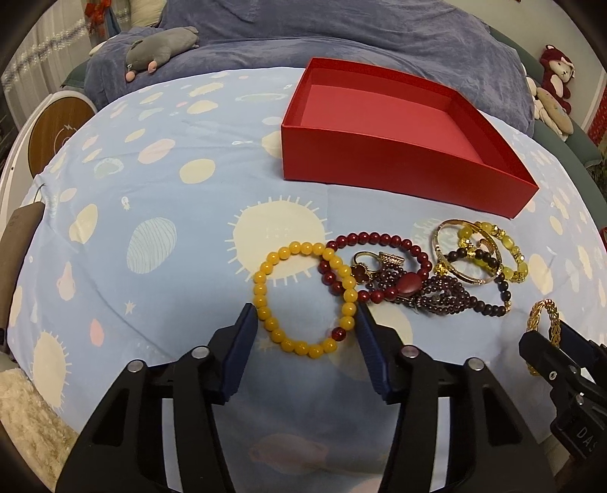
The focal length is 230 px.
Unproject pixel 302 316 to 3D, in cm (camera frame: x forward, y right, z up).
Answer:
(12.5, -0.1, -3.8)

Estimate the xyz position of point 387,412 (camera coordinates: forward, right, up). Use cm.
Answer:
(9.6, 4.4, -8.9)

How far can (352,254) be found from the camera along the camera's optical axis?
0.485 feet

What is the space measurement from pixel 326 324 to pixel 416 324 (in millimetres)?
55

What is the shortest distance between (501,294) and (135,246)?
28.5 centimetres

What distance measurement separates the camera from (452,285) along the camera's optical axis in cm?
12.3

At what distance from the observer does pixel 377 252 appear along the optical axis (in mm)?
149

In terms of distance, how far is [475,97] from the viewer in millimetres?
635

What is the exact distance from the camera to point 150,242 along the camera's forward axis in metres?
0.145

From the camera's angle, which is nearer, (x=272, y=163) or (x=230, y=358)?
(x=230, y=358)

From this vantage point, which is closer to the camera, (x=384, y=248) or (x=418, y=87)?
(x=384, y=248)

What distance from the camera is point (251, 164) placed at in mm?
191

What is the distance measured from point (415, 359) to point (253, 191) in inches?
6.05

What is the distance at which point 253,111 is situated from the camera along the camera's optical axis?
0.250 m

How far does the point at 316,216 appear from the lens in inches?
6.39

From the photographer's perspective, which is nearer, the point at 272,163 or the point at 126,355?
the point at 126,355

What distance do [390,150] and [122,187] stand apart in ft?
0.794

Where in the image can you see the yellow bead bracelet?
(303, 299)
